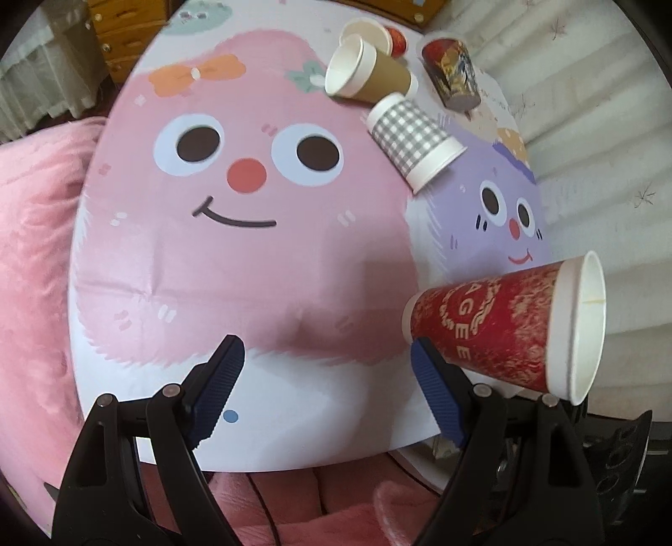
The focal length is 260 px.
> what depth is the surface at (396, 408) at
Estimated at 22.9 centimeters.
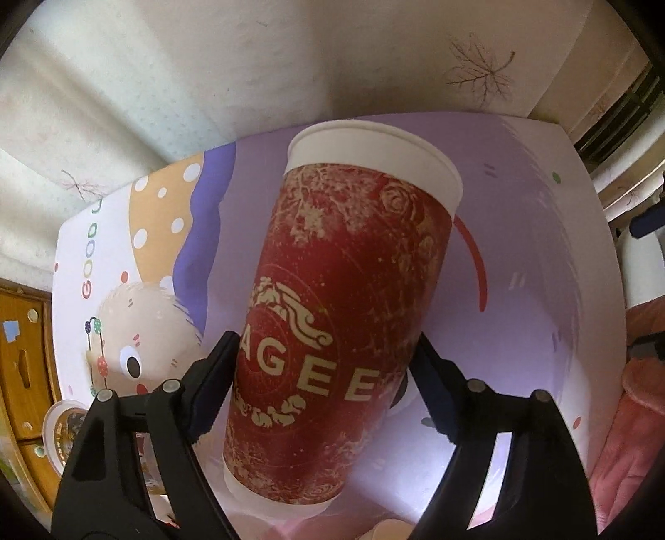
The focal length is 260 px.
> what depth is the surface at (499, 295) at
Estimated at 15.0 centimeters.
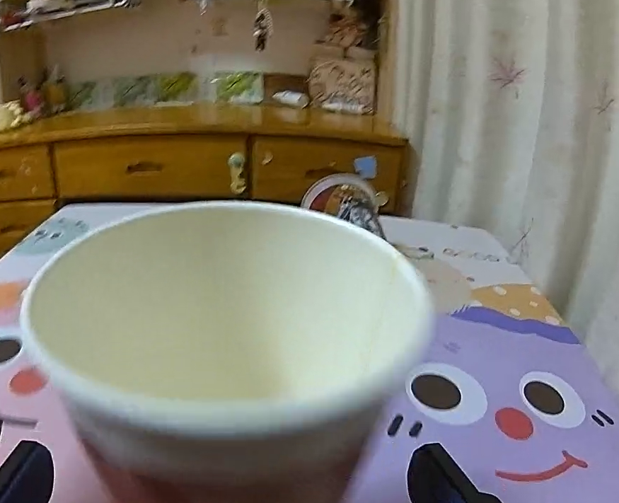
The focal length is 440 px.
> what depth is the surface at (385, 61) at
Estimated at 119.1 centimeters.
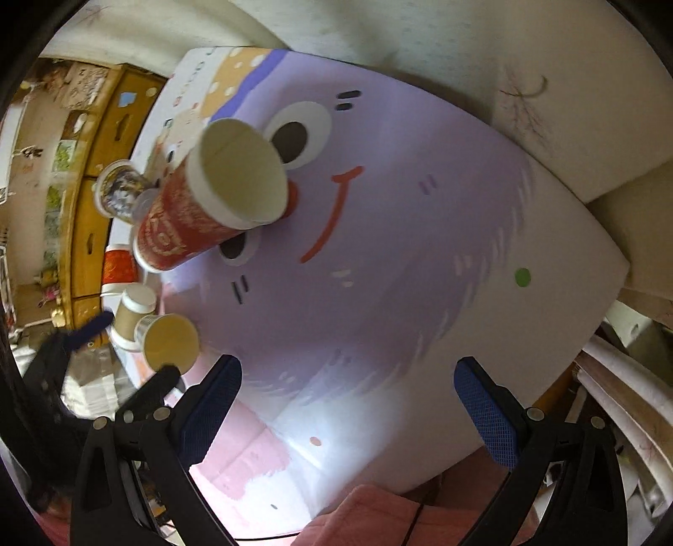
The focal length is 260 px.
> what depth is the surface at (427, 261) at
Estimated at 17.1 centimeters.
